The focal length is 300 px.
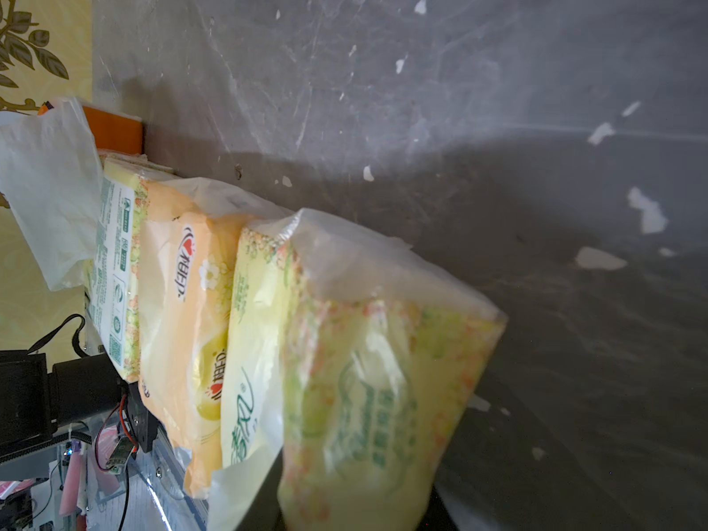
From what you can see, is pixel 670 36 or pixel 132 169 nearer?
pixel 670 36

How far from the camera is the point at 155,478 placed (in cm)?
29.4

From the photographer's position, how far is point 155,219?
14.7cm

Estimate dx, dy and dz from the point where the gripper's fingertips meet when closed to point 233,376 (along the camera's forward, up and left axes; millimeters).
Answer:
(10, 14, 40)

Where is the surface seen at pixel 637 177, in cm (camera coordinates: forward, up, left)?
(7.5, 2.0, -6.8)

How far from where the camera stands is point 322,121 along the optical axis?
0.458 ft

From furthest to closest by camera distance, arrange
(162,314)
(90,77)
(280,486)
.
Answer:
(90,77) → (162,314) → (280,486)

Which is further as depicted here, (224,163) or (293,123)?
(224,163)

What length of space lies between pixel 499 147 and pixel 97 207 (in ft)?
0.903

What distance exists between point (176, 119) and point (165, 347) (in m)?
0.199

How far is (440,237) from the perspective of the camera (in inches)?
4.18

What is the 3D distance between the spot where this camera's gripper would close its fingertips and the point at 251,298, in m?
0.051

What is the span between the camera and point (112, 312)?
0.186 metres

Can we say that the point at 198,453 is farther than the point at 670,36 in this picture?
Yes

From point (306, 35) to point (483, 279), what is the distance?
135 mm

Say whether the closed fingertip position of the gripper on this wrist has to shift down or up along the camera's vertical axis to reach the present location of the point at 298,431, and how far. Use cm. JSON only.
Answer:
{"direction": "up", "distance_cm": 1.8}

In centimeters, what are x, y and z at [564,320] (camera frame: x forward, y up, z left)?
(8.5, -1.4, -5.8)

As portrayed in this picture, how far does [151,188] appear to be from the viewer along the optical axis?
0.507 feet

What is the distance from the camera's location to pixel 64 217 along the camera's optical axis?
0.223m

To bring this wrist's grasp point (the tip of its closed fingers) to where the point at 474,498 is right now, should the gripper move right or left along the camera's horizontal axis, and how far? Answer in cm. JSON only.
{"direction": "right", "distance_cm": 4.4}

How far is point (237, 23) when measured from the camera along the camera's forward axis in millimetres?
182

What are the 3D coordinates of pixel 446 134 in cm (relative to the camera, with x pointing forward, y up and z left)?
(10.3, 4.2, -3.1)

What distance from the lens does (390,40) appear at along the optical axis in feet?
0.379

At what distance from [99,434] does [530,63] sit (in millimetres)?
487

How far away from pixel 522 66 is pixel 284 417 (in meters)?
0.110

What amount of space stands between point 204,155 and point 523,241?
0.215m

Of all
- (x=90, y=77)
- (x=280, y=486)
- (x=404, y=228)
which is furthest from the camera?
(x=90, y=77)
